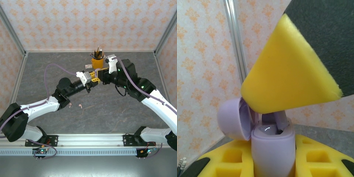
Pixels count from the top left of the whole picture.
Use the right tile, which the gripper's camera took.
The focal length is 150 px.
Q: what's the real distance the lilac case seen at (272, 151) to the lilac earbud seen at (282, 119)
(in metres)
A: Around 0.018 metres
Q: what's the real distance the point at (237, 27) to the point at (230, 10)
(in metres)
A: Around 0.084 metres
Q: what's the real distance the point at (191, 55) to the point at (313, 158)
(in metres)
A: Around 0.625 metres
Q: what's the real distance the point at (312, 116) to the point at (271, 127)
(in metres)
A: Around 0.675 metres
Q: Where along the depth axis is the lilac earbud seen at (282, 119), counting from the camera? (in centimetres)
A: Around 7.2 centimetres
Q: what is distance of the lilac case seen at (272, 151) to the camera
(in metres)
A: Around 0.058 metres
